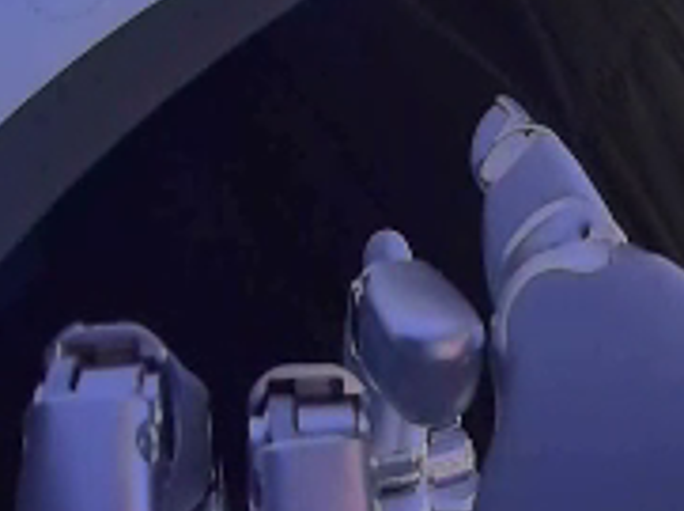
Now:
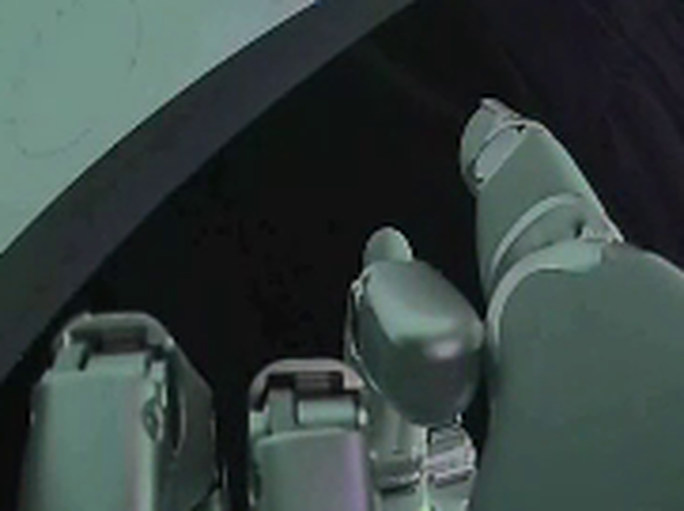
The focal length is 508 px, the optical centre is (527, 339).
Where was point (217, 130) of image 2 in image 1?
[230, 28]
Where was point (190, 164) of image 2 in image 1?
[202, 60]
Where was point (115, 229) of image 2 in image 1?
[122, 116]
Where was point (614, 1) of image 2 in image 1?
out of view
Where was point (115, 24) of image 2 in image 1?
out of view
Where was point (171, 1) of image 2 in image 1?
out of view
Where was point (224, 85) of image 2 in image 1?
out of view
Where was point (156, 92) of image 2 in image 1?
out of view
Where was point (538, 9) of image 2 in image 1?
out of view
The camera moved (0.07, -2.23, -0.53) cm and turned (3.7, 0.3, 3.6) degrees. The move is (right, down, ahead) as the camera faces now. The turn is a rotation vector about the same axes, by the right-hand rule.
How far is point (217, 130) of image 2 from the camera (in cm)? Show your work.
Match in image 1: (230, 28)
Lens distortion: too large to triangulate
Depth ≈ 30.4 cm
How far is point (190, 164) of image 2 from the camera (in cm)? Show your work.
Match in image 1: (202, 60)
Lens distortion: too large to triangulate
Depth ≈ 29.3 cm
